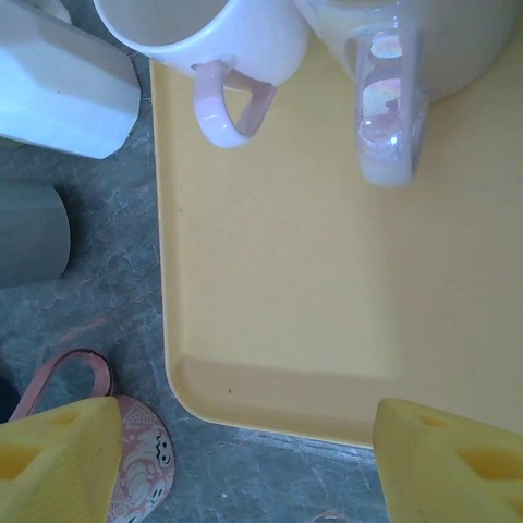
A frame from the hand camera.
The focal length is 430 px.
Which is safer from a crop that removes the top part of the photo, the pink mug seen at <147, 463> or the white mug seen at <239, 44>?
(a) the pink mug
(b) the white mug
Answer: (a)
Rotating the image by a full turn, which half holds the pink mug seen at <147, 463>, right or left?
(a) right
(b) left
Answer: (b)
Suppose the image is rotated so its right edge becomes the top edge. Would the pink mug seen at <147, 463> be above or below the white mug seen at <239, 44>?
(a) below
(b) above
Answer: (a)
Flicking between left and right images of a stereo camera here, which would appear to jump less: the white mug seen at <239, 44> or the pink mug seen at <147, 463>?
(a) the white mug
(b) the pink mug
Answer: (b)
